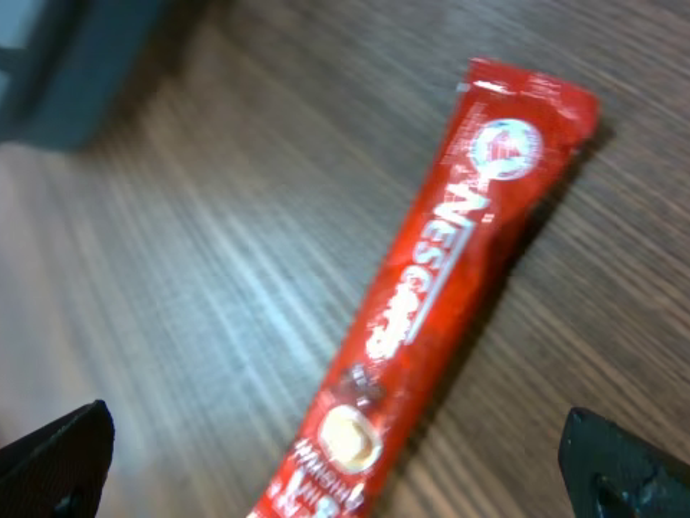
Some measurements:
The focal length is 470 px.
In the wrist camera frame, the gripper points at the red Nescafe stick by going up.
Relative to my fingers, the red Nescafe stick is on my right.
